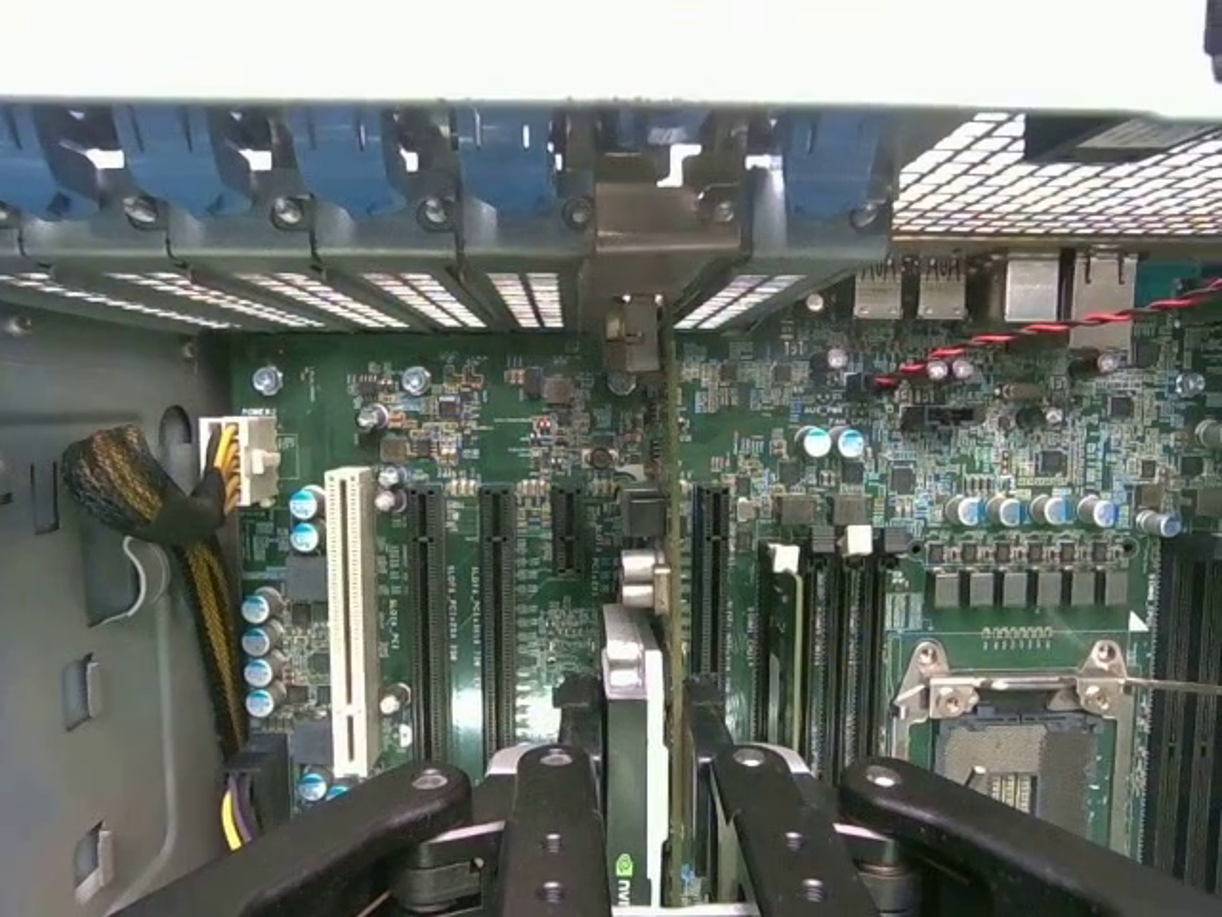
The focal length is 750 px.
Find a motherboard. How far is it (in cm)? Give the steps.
Location: (927, 539)
Opposite edges: (240, 524), (1195, 581)
Apparent size = sqrt((1195 - 240)^2 + (581 - 524)^2) = 957 px
True size ≈ 28.6 cm
Depth = focal length * true size / apparent size = 750 * 28.6 / 957 = 22.4 cm
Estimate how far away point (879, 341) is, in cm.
21.9
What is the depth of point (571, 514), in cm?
21.4
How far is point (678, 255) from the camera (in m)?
0.11
